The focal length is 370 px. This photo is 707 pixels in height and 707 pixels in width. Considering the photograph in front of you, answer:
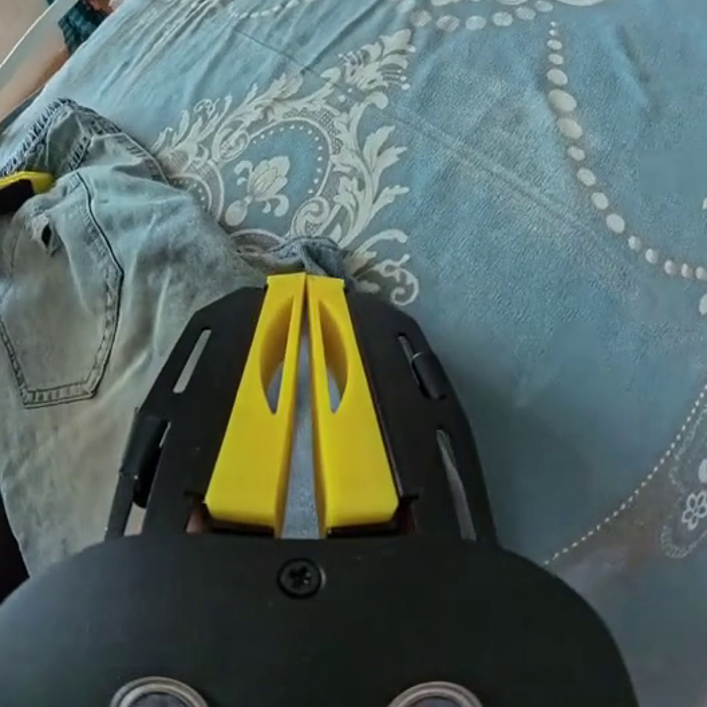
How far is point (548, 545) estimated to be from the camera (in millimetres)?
185

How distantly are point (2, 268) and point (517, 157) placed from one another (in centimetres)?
53.6

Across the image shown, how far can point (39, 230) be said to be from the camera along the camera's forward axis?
0.902 ft

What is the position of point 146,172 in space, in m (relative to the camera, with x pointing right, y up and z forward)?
(-0.185, 0.159, 0.276)

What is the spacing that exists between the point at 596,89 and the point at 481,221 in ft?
0.492

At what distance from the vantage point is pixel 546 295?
205mm

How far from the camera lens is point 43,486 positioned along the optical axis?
0.255 meters

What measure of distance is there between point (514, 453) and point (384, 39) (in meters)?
0.341

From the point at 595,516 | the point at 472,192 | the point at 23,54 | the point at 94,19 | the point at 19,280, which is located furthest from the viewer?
the point at 94,19

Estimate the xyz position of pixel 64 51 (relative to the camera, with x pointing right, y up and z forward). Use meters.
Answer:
(-2.139, 2.207, 1.645)

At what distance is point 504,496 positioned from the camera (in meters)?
0.197

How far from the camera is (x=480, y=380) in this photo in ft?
0.690

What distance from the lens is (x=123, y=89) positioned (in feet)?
1.202

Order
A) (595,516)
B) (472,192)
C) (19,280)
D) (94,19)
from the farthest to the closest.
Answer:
(94,19), (19,280), (472,192), (595,516)

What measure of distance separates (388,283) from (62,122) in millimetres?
432

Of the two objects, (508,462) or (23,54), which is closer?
(508,462)

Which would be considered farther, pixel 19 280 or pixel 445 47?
pixel 19 280

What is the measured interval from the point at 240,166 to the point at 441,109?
0.563ft

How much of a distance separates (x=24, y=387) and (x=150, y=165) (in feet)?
0.842

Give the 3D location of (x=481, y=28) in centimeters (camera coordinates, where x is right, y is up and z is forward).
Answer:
(12.1, 26.6, 23.4)

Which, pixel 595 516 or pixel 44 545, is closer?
pixel 595 516

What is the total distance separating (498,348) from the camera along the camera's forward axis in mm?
210

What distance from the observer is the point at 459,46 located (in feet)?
0.781
